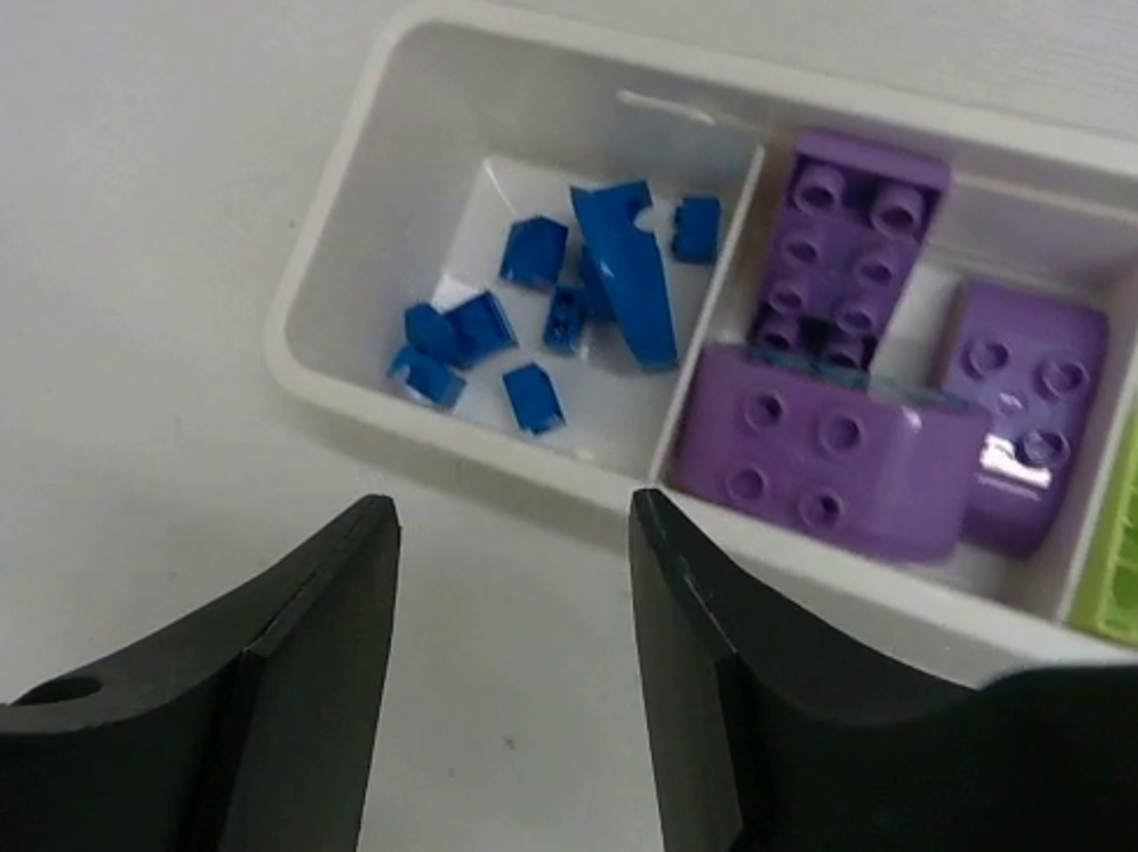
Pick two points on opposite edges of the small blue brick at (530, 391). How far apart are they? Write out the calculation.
Actual span ~ 1.7 cm
Endpoints: (521, 369), (546, 431)
Apparent span = sqrt((546 - 521)**2 + (431 - 369)**2) = 67 px
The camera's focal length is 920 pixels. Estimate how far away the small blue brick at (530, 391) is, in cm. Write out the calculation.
Distance = focal length * actual span / apparent span = 920 * 1.7 / 67 = 23.3 cm
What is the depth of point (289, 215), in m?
0.279
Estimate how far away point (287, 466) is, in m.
0.265
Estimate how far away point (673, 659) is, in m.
0.104
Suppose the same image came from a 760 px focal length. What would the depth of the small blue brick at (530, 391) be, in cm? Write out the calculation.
Distance = focal length * actual span / apparent span = 760 * 1.7 / 67 = 19.3 cm
